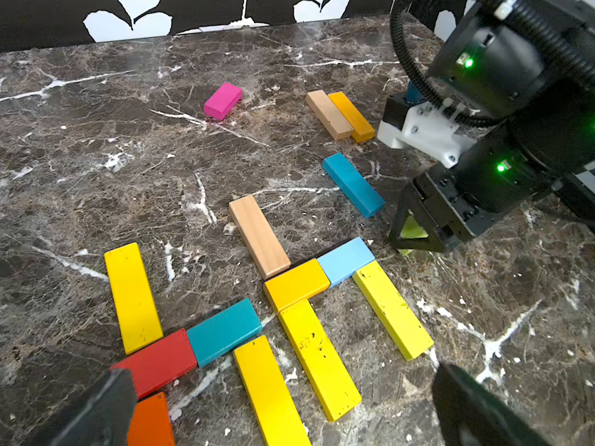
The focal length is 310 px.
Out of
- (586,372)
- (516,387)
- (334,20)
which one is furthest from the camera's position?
(334,20)

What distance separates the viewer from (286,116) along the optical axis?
452 millimetres

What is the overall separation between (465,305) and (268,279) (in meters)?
0.215

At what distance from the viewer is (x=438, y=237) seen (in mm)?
281

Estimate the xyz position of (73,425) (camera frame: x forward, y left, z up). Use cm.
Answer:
(7.0, 5.1, -4.3)

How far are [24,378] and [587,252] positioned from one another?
627mm

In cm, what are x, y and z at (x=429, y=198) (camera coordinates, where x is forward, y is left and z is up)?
(27.7, -11.4, 2.1)

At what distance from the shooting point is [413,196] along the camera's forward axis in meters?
0.291

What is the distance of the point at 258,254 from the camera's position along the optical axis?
0.315 metres

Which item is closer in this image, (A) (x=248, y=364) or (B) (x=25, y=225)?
(A) (x=248, y=364)

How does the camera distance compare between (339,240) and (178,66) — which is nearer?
(339,240)

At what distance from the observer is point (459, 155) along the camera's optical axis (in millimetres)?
264

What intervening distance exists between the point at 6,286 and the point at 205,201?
0.190 m

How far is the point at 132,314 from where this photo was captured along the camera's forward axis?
26.0 centimetres

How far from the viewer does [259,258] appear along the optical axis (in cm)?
31.2

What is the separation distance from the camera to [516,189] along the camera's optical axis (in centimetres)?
24.0

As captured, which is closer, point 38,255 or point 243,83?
point 38,255

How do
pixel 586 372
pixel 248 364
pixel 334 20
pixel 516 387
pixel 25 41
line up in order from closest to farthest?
pixel 248 364, pixel 516 387, pixel 586 372, pixel 25 41, pixel 334 20

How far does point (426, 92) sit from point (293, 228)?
0.611 feet

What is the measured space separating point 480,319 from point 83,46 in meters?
0.636

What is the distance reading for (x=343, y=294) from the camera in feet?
1.073

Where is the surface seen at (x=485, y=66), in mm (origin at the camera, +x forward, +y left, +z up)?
(189, -113, 89)

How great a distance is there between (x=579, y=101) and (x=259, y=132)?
32.6 centimetres
